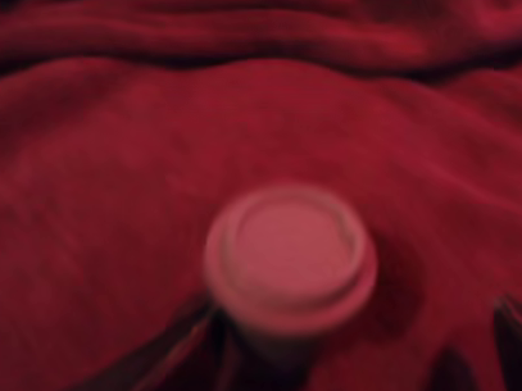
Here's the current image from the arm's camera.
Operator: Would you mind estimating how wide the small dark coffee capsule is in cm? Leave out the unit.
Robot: 3.5
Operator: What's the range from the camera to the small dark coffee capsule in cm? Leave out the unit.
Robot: 11.5
